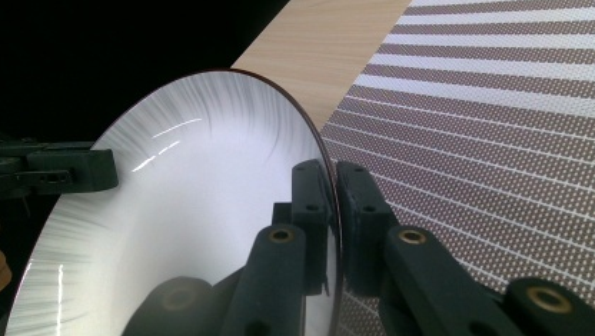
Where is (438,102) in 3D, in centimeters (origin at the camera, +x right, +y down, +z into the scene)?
(8.5, -4.0, 18.6)

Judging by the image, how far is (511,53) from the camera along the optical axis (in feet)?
0.594

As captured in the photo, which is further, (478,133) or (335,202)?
(478,133)

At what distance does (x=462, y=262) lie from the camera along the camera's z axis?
13.3 centimetres

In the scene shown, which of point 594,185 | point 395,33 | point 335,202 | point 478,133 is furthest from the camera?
point 395,33

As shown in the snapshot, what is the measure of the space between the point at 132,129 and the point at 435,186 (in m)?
0.167

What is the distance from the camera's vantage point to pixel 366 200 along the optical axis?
0.267 ft

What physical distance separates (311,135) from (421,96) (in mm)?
114

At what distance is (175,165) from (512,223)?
0.566 ft

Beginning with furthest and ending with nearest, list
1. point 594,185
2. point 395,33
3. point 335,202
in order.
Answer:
point 395,33
point 594,185
point 335,202

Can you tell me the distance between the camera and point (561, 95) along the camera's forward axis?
0.154 metres

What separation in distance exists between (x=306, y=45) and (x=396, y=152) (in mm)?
164

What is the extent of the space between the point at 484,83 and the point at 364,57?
9.3 centimetres

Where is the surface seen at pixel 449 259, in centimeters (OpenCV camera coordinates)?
(3.0, 1.8, 6.1)

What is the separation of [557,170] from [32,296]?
0.263 m

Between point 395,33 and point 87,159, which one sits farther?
point 395,33

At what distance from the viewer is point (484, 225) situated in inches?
5.40

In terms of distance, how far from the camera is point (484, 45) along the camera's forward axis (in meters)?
0.194

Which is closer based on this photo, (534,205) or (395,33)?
(534,205)

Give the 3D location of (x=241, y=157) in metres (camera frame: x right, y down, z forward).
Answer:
(-0.030, -0.005, 0.166)

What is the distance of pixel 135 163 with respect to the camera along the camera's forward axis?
182mm

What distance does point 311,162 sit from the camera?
108mm

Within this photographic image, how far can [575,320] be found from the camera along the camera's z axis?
0.048 metres
